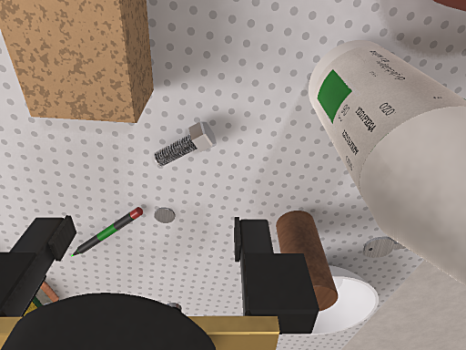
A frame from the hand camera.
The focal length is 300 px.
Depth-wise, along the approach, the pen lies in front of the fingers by 96 mm.
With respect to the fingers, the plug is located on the left.
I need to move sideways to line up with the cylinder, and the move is 97 mm right.
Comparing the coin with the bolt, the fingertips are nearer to the bolt.
